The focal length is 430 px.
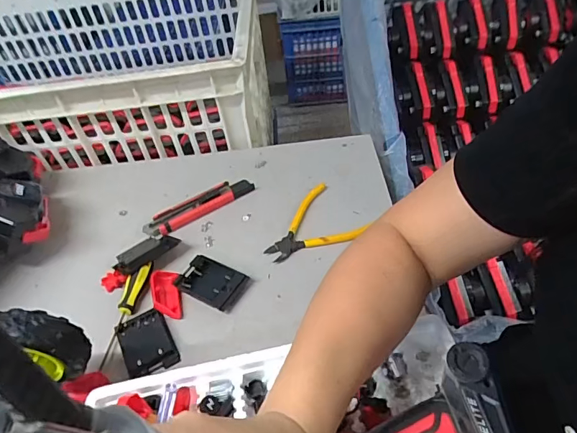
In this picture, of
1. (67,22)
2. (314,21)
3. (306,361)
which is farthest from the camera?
(314,21)

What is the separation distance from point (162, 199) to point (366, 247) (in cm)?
41.3

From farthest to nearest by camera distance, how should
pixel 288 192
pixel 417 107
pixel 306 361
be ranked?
pixel 417 107 > pixel 288 192 > pixel 306 361

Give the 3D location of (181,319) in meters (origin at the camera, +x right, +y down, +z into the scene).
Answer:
(-0.124, 0.120, 0.497)

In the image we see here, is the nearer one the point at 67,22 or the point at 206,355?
the point at 206,355

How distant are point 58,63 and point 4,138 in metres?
0.646

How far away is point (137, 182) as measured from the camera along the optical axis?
0.703 metres

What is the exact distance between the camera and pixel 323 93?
2126mm

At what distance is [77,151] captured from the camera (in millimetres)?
754

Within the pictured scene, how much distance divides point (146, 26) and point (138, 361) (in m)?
1.020

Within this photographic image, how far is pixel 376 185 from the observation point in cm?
63.8

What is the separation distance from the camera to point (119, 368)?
1.504 feet

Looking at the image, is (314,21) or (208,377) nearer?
(208,377)

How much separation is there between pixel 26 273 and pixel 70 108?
0.877 ft

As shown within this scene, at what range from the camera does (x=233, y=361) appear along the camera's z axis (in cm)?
40.8

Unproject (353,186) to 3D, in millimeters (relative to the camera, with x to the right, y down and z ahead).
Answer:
(98, -45, 640)

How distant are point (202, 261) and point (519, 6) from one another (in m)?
0.965

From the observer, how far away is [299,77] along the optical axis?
2083 millimetres

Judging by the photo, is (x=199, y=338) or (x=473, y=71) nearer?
(x=199, y=338)

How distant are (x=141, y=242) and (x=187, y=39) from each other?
82.0 centimetres

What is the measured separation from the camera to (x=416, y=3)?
1027mm

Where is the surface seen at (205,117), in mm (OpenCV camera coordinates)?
(-137, -163, 708)

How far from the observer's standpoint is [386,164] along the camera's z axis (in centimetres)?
70.7
